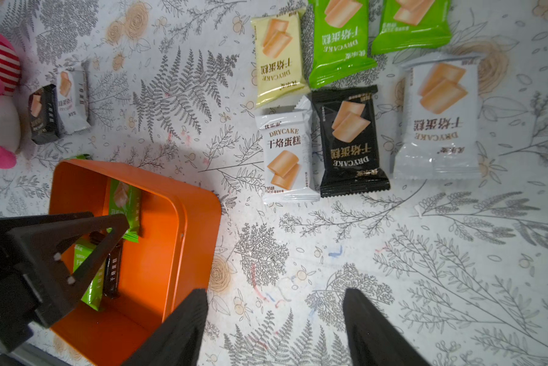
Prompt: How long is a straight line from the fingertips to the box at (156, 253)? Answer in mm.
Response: The separation between the fingertips and the box at (156, 253) measures 221 millimeters.

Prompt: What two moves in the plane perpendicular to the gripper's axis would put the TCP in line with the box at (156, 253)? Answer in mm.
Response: To center the box at (156, 253) on the tool axis, the gripper moves 150 millimeters to the left and 100 millimeters down.

